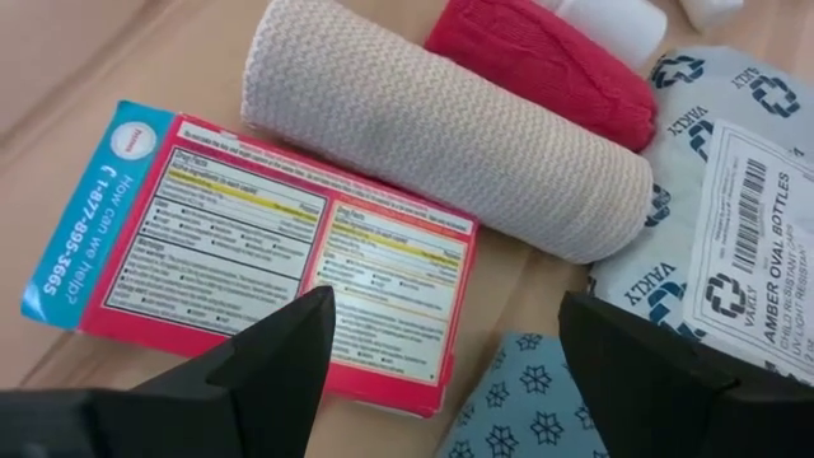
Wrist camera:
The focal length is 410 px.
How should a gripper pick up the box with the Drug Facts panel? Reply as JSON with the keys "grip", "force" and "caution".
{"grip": "hold it by two opposite sides", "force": "light to moderate", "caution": "avoid crushing the box or disturbing the roll beside it"}
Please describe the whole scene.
Several items lie close together on a tan surface, including a printed box, a beige textured roll, a red roll and a patterned package labelled for amber oval bottles. Parts of white objects show at the top, and a light blue item with a snowflake pattern is at the bottom. Two dark gripper fingers reach in from the bottom edge.
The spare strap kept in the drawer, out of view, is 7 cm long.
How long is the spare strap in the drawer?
The spare strap is 7 cm long.
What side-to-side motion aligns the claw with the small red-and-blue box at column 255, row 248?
Left: 6.3cm
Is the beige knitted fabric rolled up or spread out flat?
The beige knitted fabric is rolled up.
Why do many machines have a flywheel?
A flywheel stores rotational energy and helps keep a machine's speed steady.
